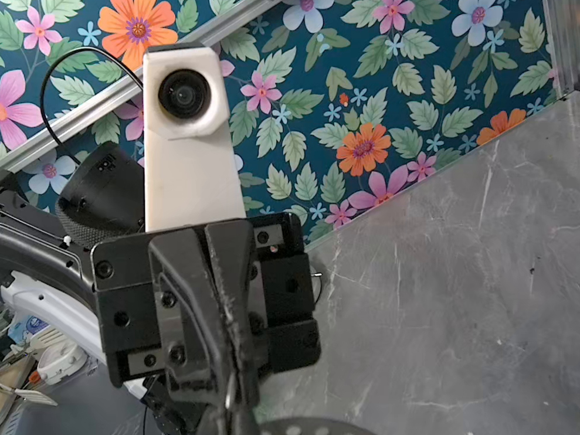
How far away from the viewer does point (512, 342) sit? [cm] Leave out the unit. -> 47.7
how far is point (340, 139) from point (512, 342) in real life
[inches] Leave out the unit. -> 15.9
